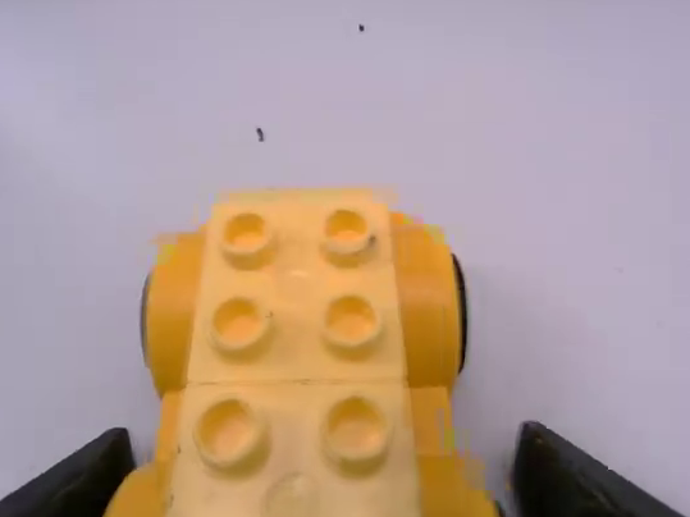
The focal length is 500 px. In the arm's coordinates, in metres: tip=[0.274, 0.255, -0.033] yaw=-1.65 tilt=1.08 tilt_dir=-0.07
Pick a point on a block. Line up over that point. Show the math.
Block: at (293, 479)
Spot straight below the gripper: (326, 454)
Offset right in the picture ≈ -0.003 m
Offset up in the picture ≈ -0.012 m
Picture right, in the arm's axes = (cos(yaw), sin(yaw)) = (cos(-1.65), sin(-1.65)) = (-0.079, -0.997)
Picture up, in the arm's axes = (-sin(yaw), cos(yaw)) = (0.997, -0.079)
Move = offset right * picture right + offset up * picture up = -0.003 * (-0.079, -0.997) + (-0.012) * (0.997, -0.079) = (-0.012, 0.004) m
Goal = tip + move = (0.274, 0.255) + (-0.012, 0.004) = (0.262, 0.259) m
Distance to move = sqrt((-0.012)^2 + 0.004^2) = 0.013 m
Lined up to begin with (within 0.02 m)? 0.013 < 0.02, so yes
